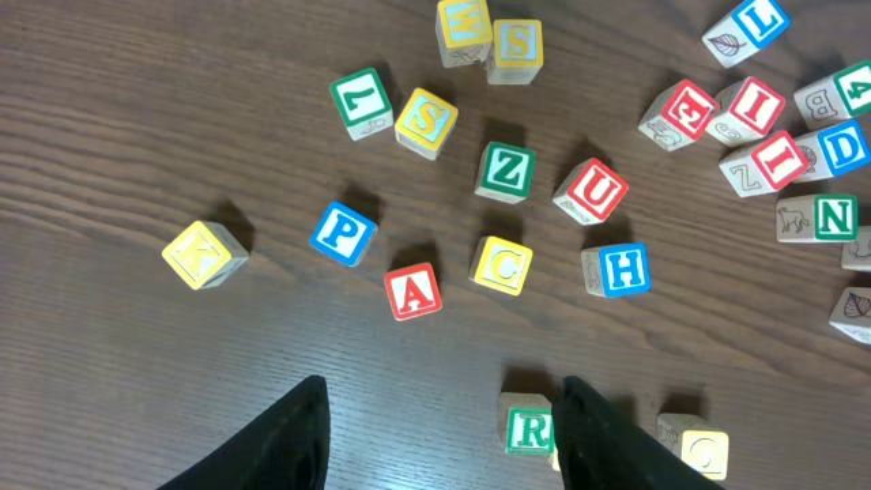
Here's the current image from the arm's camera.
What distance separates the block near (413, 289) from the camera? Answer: around 265 mm
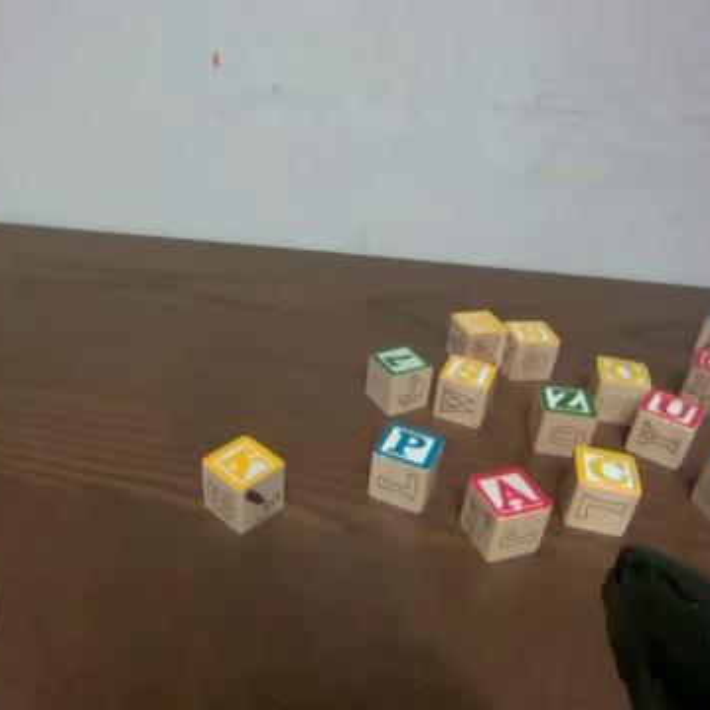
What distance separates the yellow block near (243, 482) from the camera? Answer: around 303 mm
